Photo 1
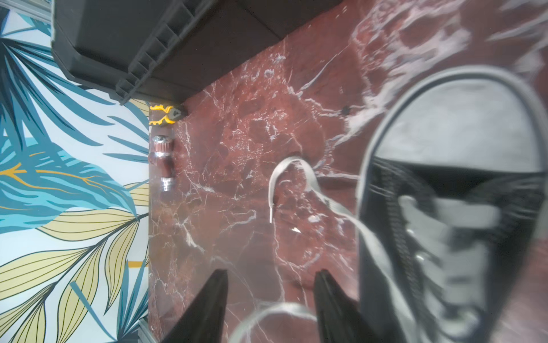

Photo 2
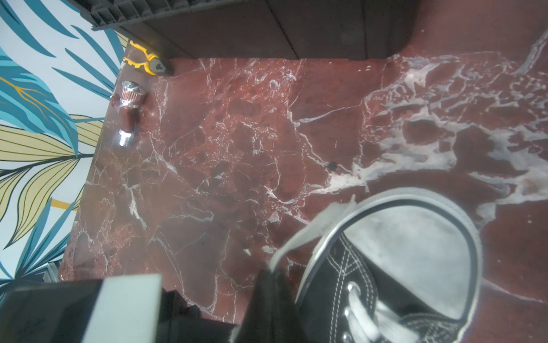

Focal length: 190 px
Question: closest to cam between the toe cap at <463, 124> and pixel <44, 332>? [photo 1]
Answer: the toe cap at <463, 124>

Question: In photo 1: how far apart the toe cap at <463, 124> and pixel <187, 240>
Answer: 41.1 centimetres

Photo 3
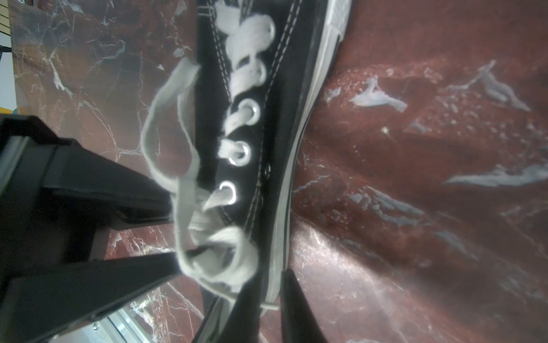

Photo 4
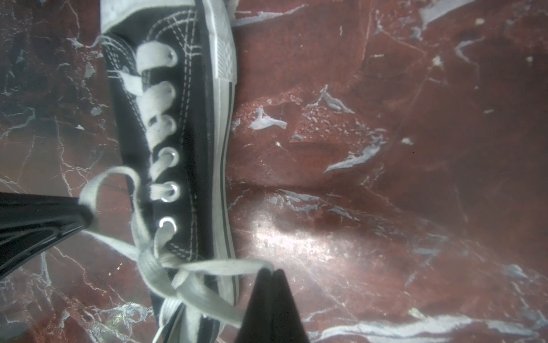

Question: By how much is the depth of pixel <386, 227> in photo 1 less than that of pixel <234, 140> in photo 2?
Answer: 11.2 centimetres

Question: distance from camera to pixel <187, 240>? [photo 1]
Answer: 37.8 centimetres

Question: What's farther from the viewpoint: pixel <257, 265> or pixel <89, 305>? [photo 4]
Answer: pixel <89, 305>

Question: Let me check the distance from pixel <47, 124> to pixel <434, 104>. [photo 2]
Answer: 68.0 centimetres

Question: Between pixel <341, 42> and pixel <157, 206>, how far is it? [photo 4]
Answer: 13.4 centimetres

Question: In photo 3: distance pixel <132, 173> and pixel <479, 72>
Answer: 16.4 centimetres

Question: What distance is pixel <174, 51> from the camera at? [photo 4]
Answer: 9.8 centimetres

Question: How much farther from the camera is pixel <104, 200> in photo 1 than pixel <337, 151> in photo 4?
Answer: 38.0 centimetres

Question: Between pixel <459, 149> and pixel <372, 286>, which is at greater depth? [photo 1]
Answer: pixel <372, 286>

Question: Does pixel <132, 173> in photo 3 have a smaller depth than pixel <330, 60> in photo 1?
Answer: yes

